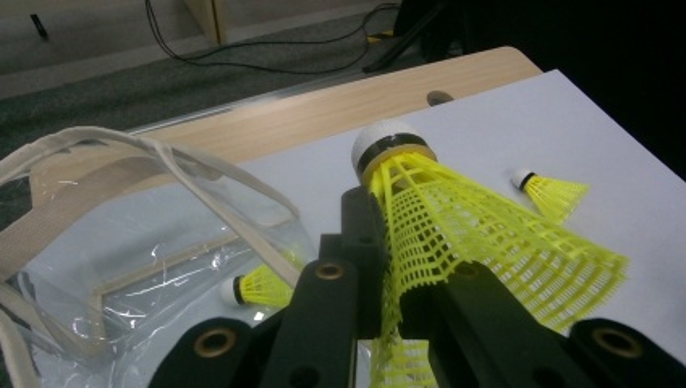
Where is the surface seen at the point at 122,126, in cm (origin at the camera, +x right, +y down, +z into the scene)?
(-78.5, -24.0, 123.4)

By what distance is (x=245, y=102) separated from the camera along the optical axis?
4.544ft

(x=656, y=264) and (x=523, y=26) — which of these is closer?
(x=656, y=264)

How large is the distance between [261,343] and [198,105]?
56.43 inches

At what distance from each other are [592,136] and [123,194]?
0.656m

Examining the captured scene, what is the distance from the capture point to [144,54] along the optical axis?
4.672 ft

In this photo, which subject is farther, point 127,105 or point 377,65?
point 377,65

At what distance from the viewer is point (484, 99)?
0.552 m

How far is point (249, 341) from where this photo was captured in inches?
2.29

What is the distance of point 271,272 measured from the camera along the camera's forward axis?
0.311 m

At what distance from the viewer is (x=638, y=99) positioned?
90.7 centimetres

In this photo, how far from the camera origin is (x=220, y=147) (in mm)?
447

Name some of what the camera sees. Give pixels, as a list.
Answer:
- held shuttlecock (452,235)

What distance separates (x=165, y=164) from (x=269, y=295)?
16.1cm

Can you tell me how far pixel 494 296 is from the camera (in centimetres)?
6.5

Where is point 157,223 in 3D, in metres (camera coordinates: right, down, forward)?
(-0.192, 0.030, 0.360)

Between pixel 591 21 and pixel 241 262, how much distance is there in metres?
1.191
